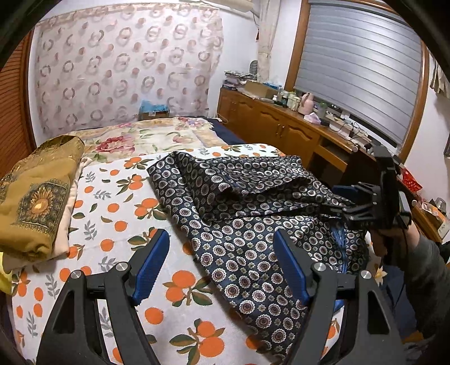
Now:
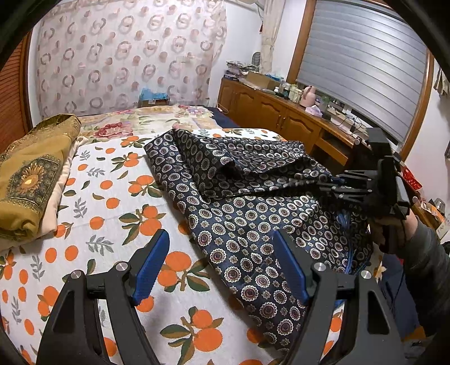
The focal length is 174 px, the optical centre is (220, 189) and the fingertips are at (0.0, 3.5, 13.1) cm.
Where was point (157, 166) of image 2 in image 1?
[160, 190]
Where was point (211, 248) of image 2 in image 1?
[213, 268]
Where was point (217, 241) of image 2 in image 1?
[218, 261]
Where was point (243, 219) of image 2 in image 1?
[242, 239]
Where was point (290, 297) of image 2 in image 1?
[284, 309]
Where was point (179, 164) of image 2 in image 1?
[181, 187]
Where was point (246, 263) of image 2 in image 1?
[244, 280]
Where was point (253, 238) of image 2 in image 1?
[251, 257]
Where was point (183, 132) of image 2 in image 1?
[183, 156]
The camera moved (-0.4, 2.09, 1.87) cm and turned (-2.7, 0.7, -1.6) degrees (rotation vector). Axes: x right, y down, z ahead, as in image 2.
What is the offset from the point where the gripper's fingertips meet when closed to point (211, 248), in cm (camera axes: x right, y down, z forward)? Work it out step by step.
Match in image 1: (213, 268)
Lens distortion: too large to triangulate
Depth ≈ 17.1 cm
Right of the camera ≈ -0.9 cm
Down from the camera ≈ 6.1 cm
From the fingertips = (right, down, depth) - fingertips = (-0.9, 6.1, 17.1) - (0.0, 3.5, 13.1) = (-0.9, 2.6, 4.0) cm
Is that point where the fingertips would close? no
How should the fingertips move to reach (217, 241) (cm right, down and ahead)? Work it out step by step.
Match in image 1: (218, 261)
Lens distortion: too large to triangulate
Depth ≈ 17.7 cm
Right of the camera ≈ -0.3 cm
Down from the camera ≈ 5.5 cm
From the fingertips = (right, down, depth) - fingertips = (-0.3, 5.5, 17.7) - (0.0, 3.5, 13.1) = (-0.3, 2.0, 4.6) cm
Is that point where the fingertips would close? no
